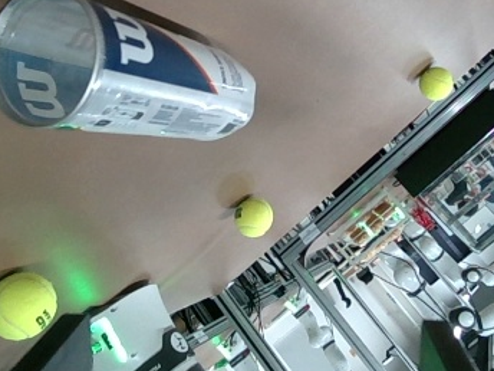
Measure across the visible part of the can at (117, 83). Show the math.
Physical span ≈ 7.0 cm
Endpoints: (98, 131), (142, 21)
Span in pixels = √((142 - 98)² + (131 - 21)²) = 118 px
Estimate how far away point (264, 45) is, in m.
0.54
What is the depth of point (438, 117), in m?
2.06
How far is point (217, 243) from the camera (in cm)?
109.0
